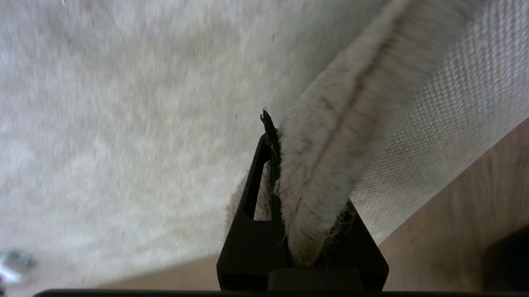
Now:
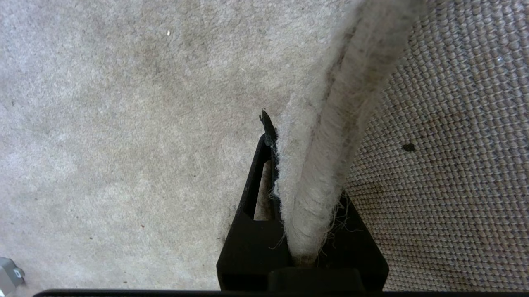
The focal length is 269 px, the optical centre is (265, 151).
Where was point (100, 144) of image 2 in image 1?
[45, 123]
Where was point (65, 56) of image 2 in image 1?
out of view
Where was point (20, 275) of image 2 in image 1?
[29, 258]
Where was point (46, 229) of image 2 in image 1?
[32, 213]
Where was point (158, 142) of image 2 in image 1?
[101, 107]
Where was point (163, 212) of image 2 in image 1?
[131, 167]
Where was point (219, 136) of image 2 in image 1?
[154, 86]
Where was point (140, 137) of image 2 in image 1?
[82, 107]
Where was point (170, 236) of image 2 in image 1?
[146, 185]
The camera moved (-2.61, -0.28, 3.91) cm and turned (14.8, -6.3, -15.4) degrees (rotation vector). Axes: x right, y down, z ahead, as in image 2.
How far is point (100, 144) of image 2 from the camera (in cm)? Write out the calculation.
Match in image 1: (45, 123)
Lens distortion: small
Corrected for the turn = (45, 123) rotated by (-14.8, 6.3, 15.4) degrees = (98, 143)
Parallax in x = 98 - 100 = -2 px, too small to triangulate
Depth ~ 28.4 cm
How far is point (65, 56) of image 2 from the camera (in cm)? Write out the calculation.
Match in image 1: out of view, so can't triangulate
Depth ~ 25.5 cm
